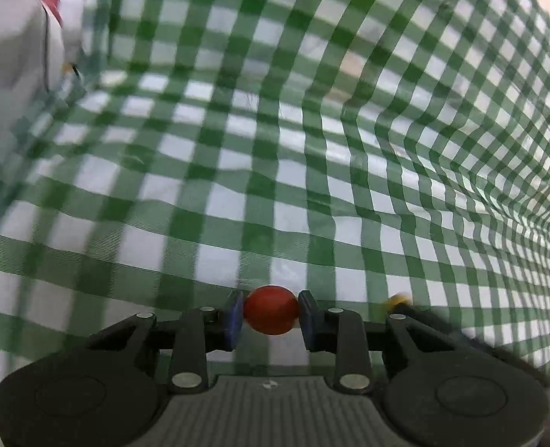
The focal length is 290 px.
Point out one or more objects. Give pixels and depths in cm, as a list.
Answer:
- small round red fruit [271,310]: 13.4 cm
- green-and-white checked cloth [280,144]: 31.6 cm

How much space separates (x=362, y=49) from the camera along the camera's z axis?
321 millimetres

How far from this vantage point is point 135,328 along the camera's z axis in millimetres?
82

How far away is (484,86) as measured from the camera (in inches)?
13.55

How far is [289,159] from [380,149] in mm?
163

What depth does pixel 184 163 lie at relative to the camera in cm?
25.4

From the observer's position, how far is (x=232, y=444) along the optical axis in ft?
0.133

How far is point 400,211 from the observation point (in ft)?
1.102

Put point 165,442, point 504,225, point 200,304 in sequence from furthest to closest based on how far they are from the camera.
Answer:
point 504,225 > point 200,304 > point 165,442

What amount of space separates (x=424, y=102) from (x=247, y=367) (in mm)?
430

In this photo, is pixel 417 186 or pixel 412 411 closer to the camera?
pixel 412 411

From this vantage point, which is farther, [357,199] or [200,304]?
[357,199]

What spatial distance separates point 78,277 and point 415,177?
1.381ft

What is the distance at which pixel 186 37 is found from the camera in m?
0.290

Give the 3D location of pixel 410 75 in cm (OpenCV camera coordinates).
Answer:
(19.8, -21.8, 34.5)

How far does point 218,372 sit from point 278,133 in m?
0.260

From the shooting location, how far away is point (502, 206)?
491 millimetres

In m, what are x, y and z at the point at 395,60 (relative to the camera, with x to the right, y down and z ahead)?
(0.170, -0.231, 0.329)
